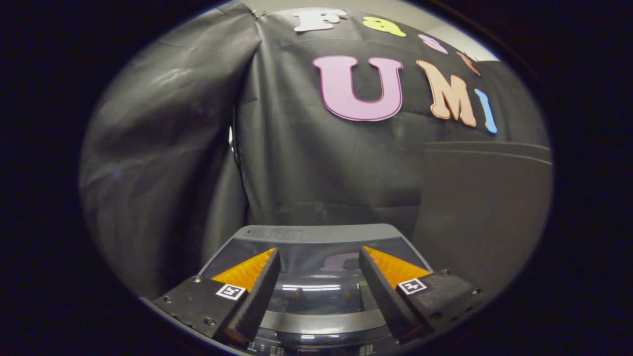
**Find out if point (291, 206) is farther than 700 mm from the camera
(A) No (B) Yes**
A

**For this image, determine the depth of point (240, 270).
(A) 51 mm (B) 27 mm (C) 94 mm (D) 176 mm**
C

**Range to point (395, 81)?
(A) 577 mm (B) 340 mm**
B

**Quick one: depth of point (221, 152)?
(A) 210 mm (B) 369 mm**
B

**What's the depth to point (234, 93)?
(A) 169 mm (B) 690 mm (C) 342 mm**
C

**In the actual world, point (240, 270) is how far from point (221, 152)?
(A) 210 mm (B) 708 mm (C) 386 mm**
C

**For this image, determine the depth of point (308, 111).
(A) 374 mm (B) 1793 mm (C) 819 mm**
A

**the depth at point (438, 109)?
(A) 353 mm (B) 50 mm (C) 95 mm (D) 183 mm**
A

